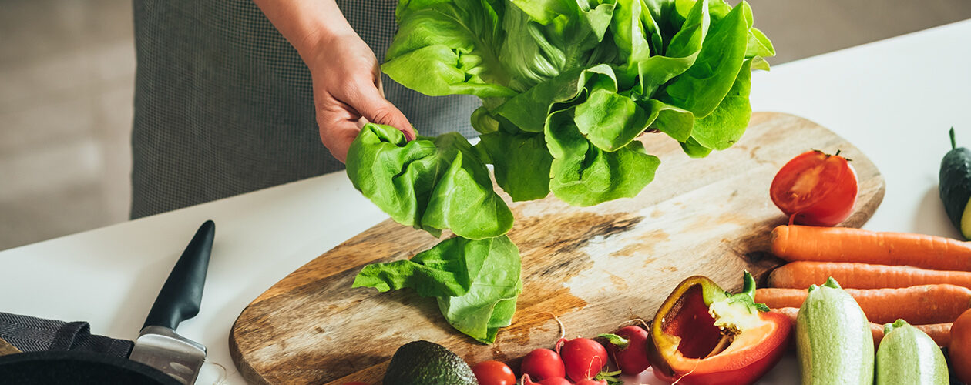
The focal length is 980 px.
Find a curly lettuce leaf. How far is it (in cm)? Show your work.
Pixel: (459, 282)
Edge pixels: (362, 269), (522, 290)
Size in the image = √((522 − 362)² + (290 − 269)²) = 161 px
Physical size ≈ 12.9 cm
Distance = focal length × physical size ÷ size in the image = 980 × 12.9 ÷ 161 = 78.5 cm
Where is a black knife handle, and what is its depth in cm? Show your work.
Pixel: (185, 282)
Edge pixels: (162, 326), (213, 223)
Size in the image = √((213 − 162)² + (326 − 223)²) = 115 px
Physical size ≈ 9.4 cm
Distance = focal length × physical size ÷ size in the image = 980 × 9.4 ÷ 115 = 80.1 cm
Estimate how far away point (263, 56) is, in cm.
102.0
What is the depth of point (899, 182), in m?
0.951
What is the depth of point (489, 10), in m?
0.736
